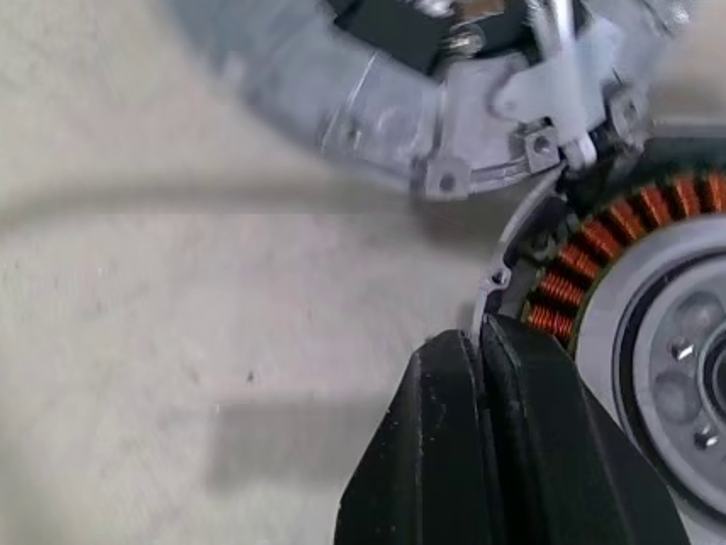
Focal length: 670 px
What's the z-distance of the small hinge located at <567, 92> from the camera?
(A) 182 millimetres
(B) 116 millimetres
B
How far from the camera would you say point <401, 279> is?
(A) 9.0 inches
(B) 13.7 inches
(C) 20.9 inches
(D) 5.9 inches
D
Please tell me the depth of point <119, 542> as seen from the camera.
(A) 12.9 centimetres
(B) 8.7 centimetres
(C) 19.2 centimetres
A
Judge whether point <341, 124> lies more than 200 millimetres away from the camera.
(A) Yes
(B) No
B
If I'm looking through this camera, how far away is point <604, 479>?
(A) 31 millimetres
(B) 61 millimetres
B
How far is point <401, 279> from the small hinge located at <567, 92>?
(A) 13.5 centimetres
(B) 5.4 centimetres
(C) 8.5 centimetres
B
